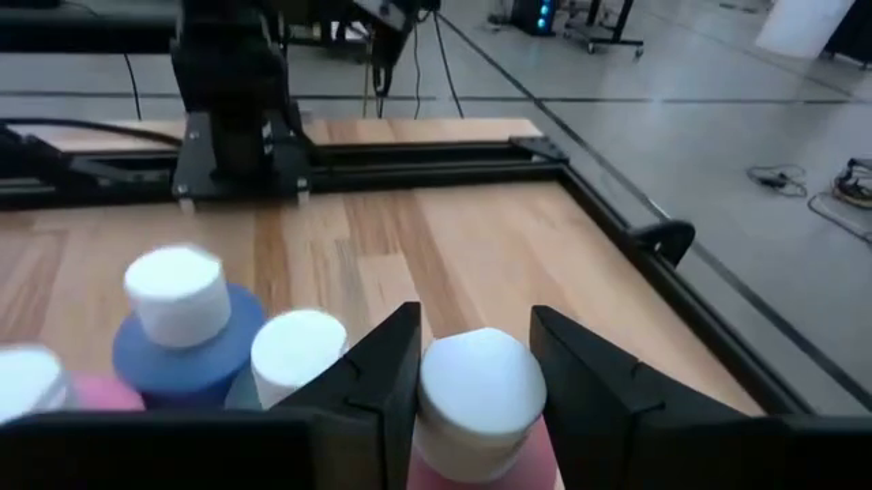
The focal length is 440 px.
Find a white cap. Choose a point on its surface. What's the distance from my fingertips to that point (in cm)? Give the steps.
Where the fingertips would meet: pixel (479, 322), depth ≈ 10.9 cm
White cap: pixel (173, 278), depth ≈ 14.1 cm
Forward = object depth − fingertip depth = 14.1 − 10.9 = 3.2 cm
Right of the fingertips ≈ -9.5 cm
Down from the fingertips ≈ -0.8 cm
Distance = √(forward² + right² + down²) = √(3.2² + (-9.5)² + (-0.8)²) = 10.1 cm
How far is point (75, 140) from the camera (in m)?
0.462
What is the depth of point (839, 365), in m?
1.667
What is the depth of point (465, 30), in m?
4.626
